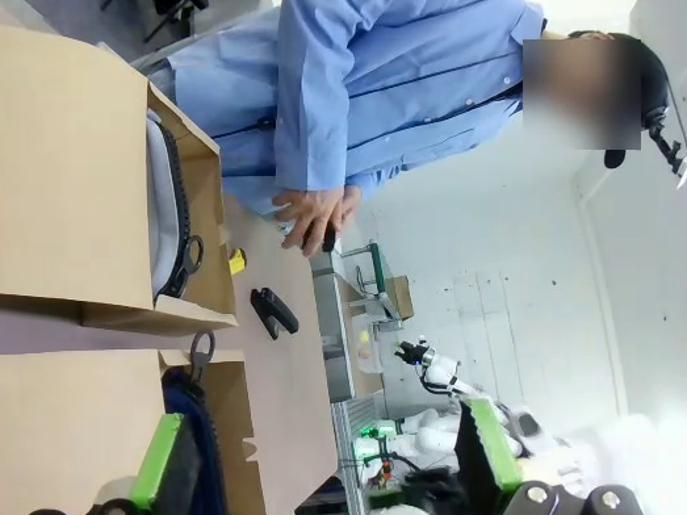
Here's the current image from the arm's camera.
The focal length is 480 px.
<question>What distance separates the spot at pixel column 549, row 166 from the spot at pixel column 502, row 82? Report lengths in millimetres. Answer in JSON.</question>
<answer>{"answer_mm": 3292}</answer>
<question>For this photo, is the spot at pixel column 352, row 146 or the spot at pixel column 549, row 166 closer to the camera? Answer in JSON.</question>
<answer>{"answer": "spot at pixel column 352, row 146"}</answer>
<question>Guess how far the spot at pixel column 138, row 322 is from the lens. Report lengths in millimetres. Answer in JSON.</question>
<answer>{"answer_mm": 430}</answer>
